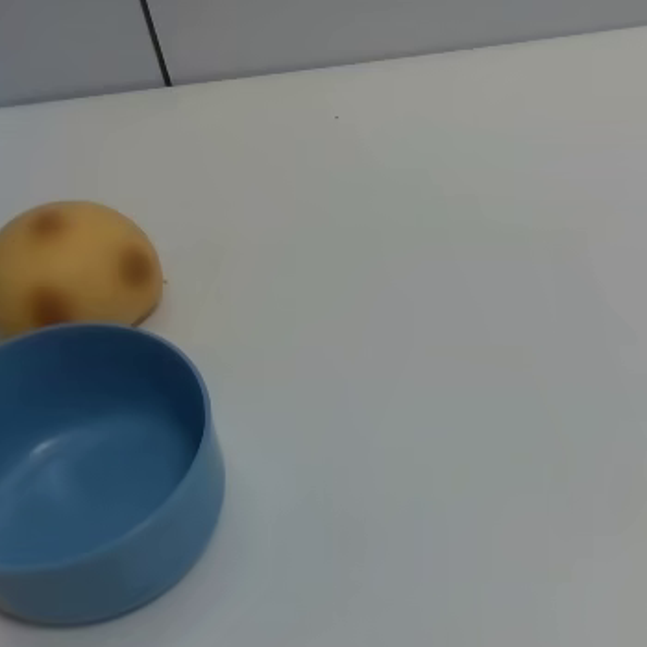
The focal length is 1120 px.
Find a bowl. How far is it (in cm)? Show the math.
Pixel: (61, 477)
Edges: (25, 336), (96, 621)
Apparent size = √((96 - 25)² + (621 - 336)²) = 294 px
Physical size ≈ 11.9 cm
Depth = focal length · physical size / apparent size = 1120 · 11.9 / 294 = 45.3 cm
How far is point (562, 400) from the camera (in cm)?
48.0
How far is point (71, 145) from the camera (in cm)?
60.9
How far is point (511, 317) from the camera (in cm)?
51.7
